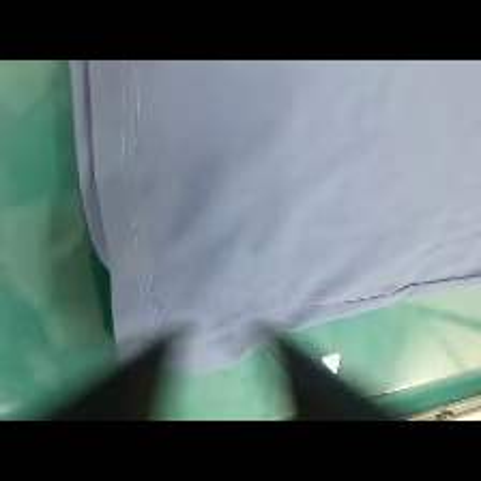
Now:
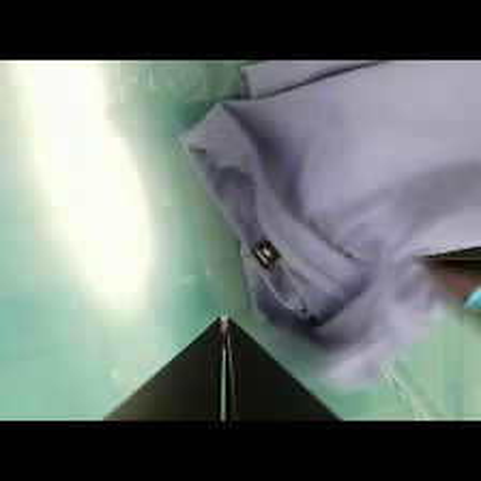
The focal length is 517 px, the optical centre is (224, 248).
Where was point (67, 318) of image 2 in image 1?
out of view
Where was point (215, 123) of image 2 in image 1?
out of view
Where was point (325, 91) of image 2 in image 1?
out of view
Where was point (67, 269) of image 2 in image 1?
out of view
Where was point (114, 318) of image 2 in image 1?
out of view
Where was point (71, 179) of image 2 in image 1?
out of view
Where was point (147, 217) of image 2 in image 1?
out of view
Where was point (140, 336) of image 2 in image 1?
out of view
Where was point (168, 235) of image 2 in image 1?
out of view
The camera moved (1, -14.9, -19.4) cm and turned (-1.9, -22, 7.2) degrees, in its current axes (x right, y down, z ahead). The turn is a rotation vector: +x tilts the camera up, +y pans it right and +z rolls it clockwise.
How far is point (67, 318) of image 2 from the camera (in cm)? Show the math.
Same point in image 1: out of view, so can't triangulate
Depth: about 38.8 cm
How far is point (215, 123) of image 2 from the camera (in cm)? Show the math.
Same point in image 1: out of view, so can't triangulate
Depth: about 33.2 cm
